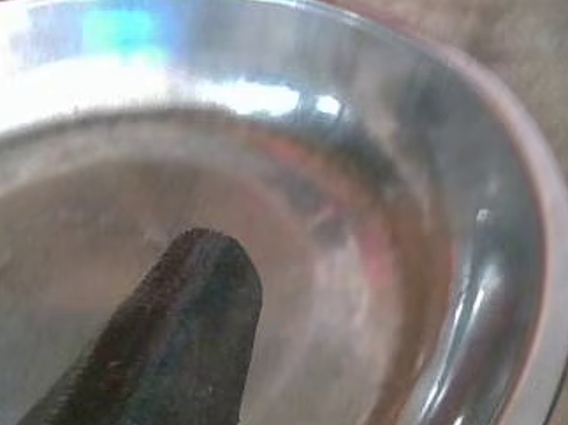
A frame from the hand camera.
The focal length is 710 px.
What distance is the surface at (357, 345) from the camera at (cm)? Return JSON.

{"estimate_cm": 14.6}

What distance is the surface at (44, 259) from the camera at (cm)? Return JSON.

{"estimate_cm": 17.1}

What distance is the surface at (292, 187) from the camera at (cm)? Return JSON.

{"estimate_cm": 18.2}

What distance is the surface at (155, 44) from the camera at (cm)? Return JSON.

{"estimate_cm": 20.2}

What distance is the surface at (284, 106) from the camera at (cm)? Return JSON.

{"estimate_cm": 19.5}

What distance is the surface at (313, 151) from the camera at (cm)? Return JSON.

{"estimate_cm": 18.6}

